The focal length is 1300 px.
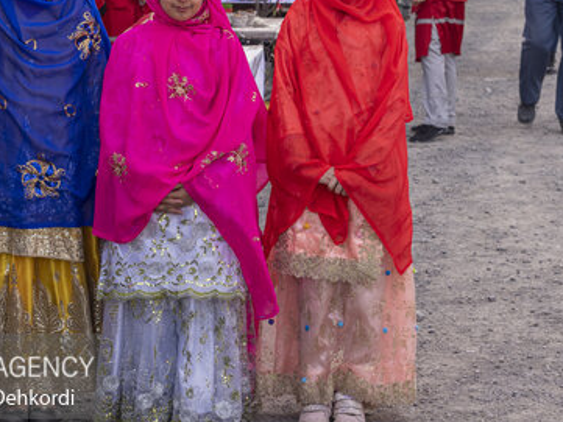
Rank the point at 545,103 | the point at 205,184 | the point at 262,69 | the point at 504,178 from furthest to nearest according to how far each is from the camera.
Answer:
the point at 545,103
the point at 504,178
the point at 262,69
the point at 205,184

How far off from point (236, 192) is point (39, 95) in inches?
26.7

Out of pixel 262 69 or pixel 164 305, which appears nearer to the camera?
pixel 164 305

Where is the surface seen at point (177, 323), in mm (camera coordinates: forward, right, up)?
(4100, -328, -353)

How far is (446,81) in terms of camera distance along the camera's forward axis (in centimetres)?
904

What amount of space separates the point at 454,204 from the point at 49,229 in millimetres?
3731

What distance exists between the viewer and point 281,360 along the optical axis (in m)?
4.30

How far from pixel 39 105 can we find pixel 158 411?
3.37 ft

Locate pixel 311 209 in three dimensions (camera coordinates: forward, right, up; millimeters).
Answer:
(4174, 95, 5)

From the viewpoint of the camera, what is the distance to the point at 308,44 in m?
4.23

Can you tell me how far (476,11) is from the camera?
16.9 meters

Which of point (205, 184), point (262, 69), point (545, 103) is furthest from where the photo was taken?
point (545, 103)

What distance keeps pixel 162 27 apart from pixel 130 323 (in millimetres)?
937

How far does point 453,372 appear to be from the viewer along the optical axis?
4827 mm

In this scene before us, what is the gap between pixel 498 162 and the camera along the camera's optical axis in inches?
331

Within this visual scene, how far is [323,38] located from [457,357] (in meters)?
1.47

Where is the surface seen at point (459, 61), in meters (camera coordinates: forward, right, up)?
(12.76, 1.73, 1.46)

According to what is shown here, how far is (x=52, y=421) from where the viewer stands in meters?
4.16

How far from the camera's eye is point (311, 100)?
419cm

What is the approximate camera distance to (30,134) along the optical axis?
158 inches

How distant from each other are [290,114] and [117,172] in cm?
59

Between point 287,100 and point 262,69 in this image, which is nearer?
point 287,100

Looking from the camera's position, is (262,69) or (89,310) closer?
(89,310)
